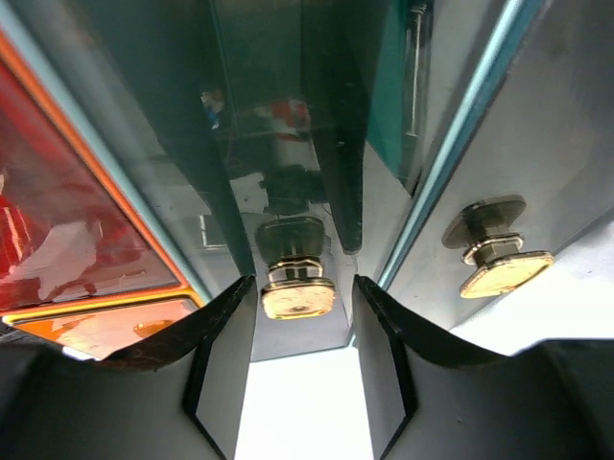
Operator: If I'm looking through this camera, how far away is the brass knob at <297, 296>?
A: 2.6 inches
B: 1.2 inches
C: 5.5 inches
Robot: C
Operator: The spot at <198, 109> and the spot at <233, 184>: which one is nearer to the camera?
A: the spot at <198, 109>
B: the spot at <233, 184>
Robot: A
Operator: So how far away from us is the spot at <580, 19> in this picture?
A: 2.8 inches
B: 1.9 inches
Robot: A
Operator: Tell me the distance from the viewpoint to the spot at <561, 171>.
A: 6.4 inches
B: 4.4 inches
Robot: B
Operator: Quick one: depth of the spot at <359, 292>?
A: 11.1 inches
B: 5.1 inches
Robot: B
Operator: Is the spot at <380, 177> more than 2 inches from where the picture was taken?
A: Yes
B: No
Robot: A
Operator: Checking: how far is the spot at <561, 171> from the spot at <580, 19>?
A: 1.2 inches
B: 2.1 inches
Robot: B
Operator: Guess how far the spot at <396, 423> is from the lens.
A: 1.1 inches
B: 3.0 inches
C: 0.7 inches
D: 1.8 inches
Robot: B
